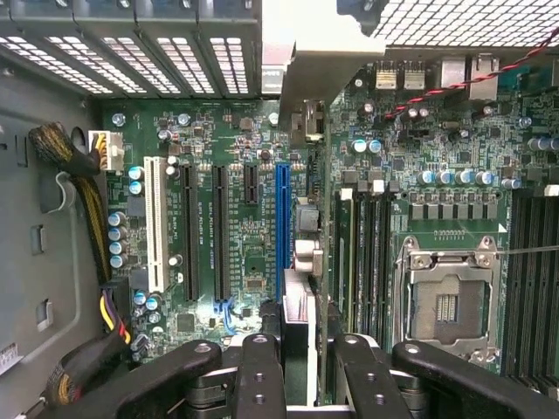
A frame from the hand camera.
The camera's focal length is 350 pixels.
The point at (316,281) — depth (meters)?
The z-distance from the camera to the point at (316,281) is 0.133 meters.
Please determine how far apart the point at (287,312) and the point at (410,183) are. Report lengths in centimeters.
The Euclidean distance from the point at (287,312) to the point at (410,183) measures 14.8 centimeters.
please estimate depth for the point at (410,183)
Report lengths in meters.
Along the camera's viewing axis, the point at (410,183) is 0.232 meters out.
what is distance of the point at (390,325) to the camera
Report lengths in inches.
The point at (390,325) sits 9.4 inches from the camera.
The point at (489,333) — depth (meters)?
Seen from the camera, the point at (489,333) lies at a depth of 0.242 meters.
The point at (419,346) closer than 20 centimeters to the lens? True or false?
True.
